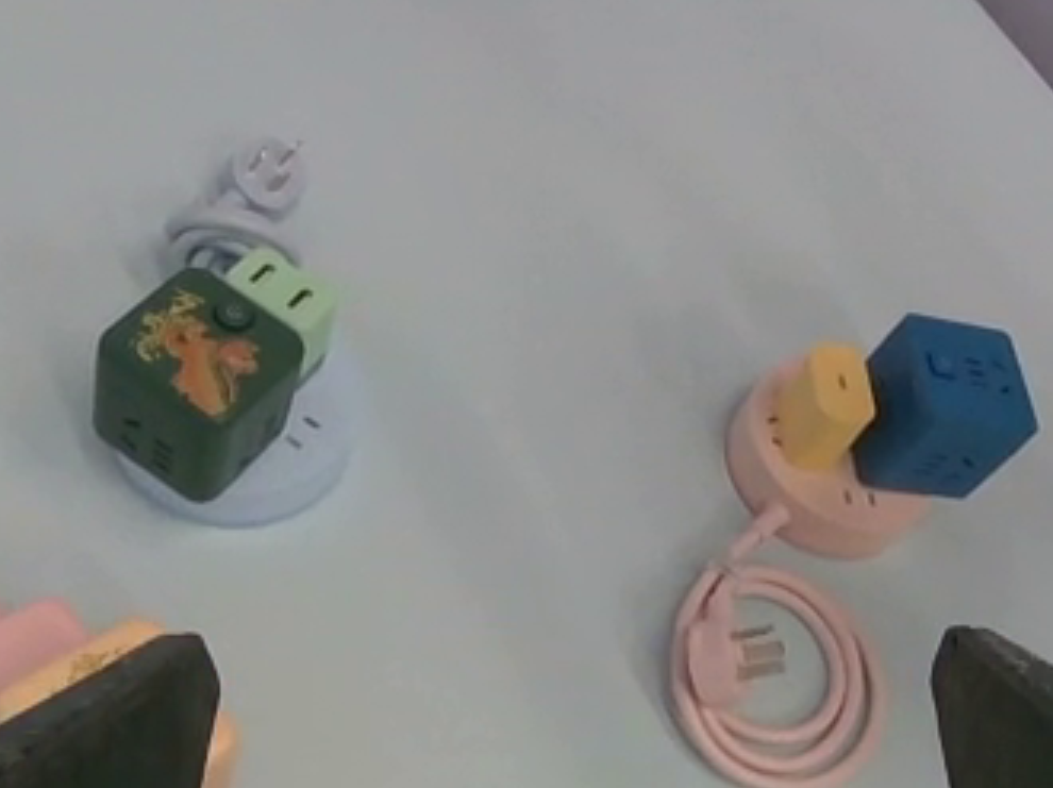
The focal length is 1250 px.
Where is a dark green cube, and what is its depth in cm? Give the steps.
Pixel: (196, 381)
Edges: (113, 326), (273, 436)
Span in the image = √((273 − 113)² + (436 − 326)²) = 194 px
Physical span ≈ 7.2 cm
Distance from the camera = focal length × physical span / span in the image = 1250 × 7.2 / 194 = 46.4 cm
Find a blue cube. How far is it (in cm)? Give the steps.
Pixel: (952, 419)
Edges: (935, 496), (964, 323)
Span in the image = √((964 − 935)² + (496 − 323)²) = 175 px
Physical span ≈ 8.1 cm
Distance from the camera = focal length × physical span / span in the image = 1250 × 8.1 / 175 = 57.9 cm
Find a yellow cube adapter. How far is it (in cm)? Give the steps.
Pixel: (824, 409)
Edges: (786, 455), (862, 357)
Span in the image = √((862 − 786)² + (455 − 357)²) = 124 px
Physical span ≈ 5.6 cm
Distance from the camera = focal length × physical span / span in the image = 1250 × 5.6 / 124 = 56.5 cm
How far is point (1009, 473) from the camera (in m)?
0.67
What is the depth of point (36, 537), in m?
0.48
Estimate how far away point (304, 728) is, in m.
0.48
